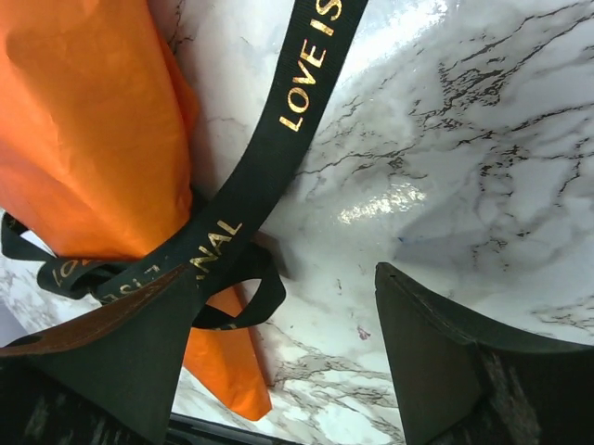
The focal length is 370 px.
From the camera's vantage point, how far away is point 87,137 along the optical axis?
0.427ft

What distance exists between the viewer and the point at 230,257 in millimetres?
163

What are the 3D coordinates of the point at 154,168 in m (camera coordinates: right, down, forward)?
(-0.059, -0.023, 0.147)

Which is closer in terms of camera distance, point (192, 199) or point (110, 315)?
point (110, 315)

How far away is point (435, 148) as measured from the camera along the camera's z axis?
0.125 meters

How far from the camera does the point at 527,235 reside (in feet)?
0.402

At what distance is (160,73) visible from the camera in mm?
139

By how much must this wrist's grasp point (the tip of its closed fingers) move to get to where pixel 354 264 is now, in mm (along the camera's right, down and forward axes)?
(31, -1, 20)

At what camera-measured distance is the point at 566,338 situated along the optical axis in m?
0.133

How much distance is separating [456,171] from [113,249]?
0.143m

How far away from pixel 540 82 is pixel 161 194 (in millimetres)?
138

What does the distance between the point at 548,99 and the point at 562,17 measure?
0.067 feet

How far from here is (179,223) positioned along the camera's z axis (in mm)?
160

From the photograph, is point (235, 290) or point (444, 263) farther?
point (235, 290)

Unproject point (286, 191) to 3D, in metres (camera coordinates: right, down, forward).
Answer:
(-0.006, -0.015, 0.169)

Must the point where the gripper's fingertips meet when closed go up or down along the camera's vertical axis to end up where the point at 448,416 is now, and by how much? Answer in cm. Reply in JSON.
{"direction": "down", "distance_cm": 2.1}

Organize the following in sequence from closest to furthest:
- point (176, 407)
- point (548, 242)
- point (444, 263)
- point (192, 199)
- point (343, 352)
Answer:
point (548, 242)
point (444, 263)
point (192, 199)
point (343, 352)
point (176, 407)

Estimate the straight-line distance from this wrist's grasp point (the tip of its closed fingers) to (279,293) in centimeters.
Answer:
4.3

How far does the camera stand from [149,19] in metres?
0.133

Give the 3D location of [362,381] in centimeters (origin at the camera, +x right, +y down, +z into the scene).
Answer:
(3.6, 9.0, 20.7)

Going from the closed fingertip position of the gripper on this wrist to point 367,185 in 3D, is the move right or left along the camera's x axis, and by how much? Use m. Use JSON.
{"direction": "right", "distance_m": 0.033}

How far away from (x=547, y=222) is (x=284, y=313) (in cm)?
14.2

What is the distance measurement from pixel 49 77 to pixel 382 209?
0.127 m

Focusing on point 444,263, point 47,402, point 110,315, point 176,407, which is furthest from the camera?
point 176,407

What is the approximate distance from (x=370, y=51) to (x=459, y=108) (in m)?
0.035

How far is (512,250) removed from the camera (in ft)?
0.420

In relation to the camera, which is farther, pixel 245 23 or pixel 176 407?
pixel 176 407
